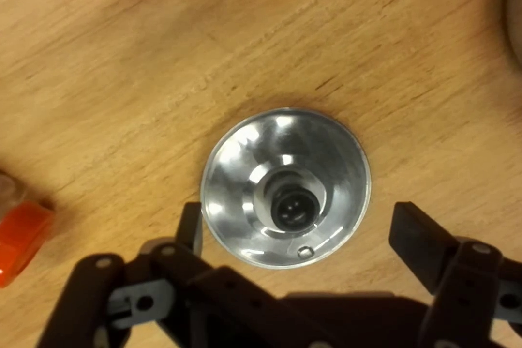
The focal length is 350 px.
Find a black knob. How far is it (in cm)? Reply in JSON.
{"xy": [295, 206], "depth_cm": 17.8}
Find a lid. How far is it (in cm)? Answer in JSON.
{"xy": [285, 186], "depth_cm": 18.2}
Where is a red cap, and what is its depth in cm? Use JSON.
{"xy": [12, 245], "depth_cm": 16.6}
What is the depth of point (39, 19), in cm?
17.2
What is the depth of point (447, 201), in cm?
21.3
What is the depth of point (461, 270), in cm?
9.8
